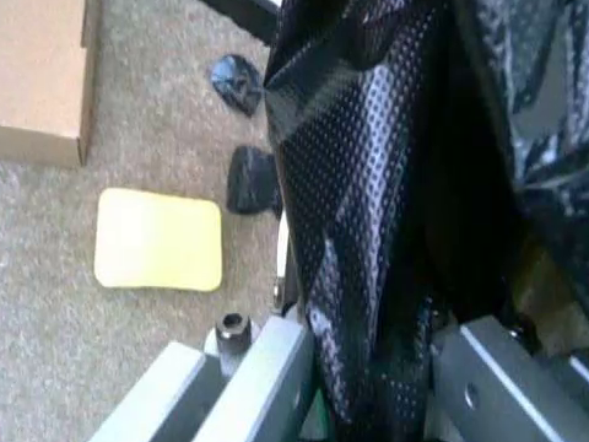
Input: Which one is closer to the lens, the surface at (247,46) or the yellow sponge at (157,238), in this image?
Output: The yellow sponge at (157,238).
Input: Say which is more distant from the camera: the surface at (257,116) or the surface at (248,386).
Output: The surface at (257,116).
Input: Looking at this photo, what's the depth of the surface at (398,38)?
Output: Around 8.3 cm.
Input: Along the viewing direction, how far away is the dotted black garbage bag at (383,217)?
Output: Around 8.2 cm.
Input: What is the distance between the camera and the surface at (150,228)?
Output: Around 37.9 cm.
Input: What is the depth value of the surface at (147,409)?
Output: Around 7.2 cm.
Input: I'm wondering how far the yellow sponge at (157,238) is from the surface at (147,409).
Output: Around 32.6 cm.
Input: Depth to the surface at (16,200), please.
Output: Around 36.0 cm.
